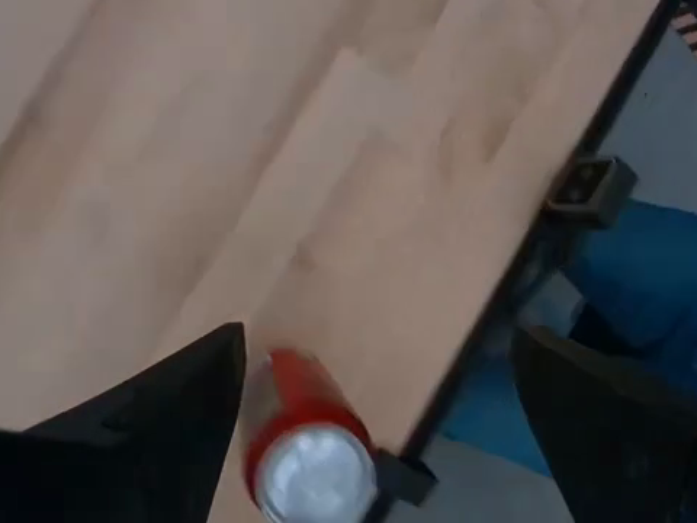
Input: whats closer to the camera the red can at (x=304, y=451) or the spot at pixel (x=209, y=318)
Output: the red can at (x=304, y=451)
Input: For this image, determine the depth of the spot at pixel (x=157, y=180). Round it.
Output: 30 cm
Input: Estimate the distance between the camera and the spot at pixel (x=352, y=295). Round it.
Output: 34 cm
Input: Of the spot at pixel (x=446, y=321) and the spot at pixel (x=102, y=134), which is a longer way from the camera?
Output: the spot at pixel (x=446, y=321)
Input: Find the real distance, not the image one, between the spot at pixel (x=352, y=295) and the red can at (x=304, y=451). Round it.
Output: 14 cm
